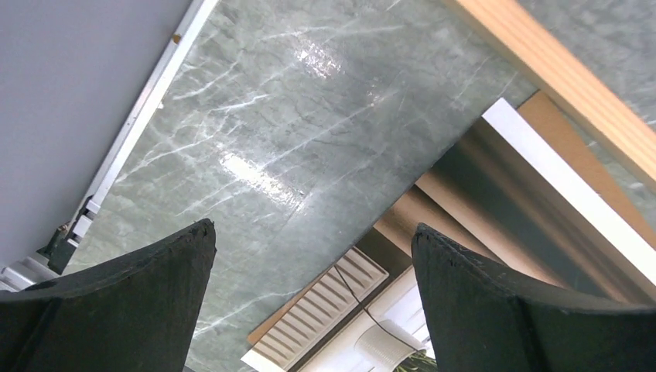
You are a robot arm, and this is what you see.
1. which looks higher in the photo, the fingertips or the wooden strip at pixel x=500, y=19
The wooden strip at pixel x=500, y=19
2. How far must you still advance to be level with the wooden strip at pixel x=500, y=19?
125 millimeters
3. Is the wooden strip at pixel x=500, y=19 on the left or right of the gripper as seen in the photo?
Right
